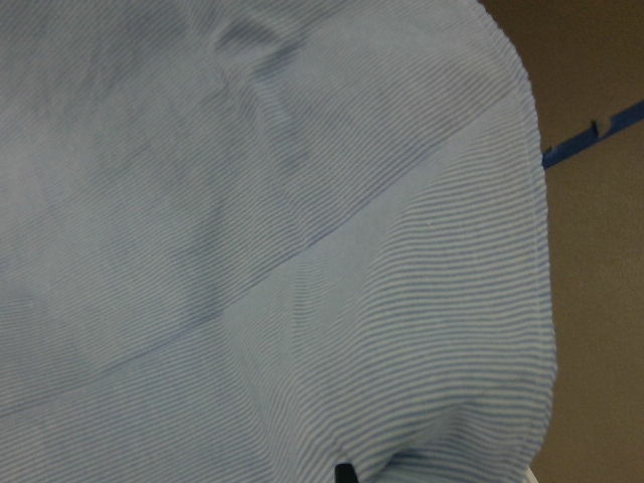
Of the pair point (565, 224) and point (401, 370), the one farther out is point (565, 224).
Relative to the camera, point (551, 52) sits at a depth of 0.257 m.
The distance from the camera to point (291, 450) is 0.158 m.
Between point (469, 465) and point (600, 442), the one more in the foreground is point (469, 465).
